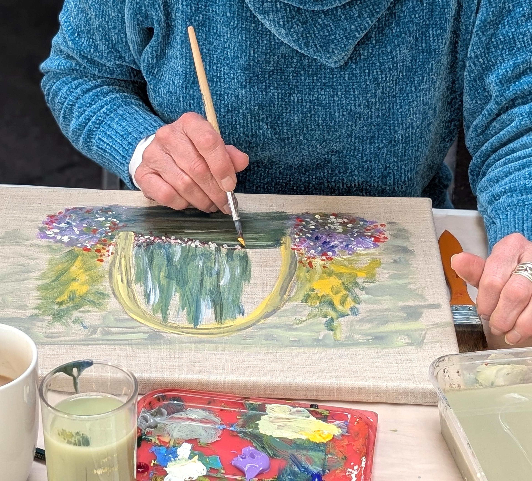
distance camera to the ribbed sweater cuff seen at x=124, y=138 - 99.2 cm.
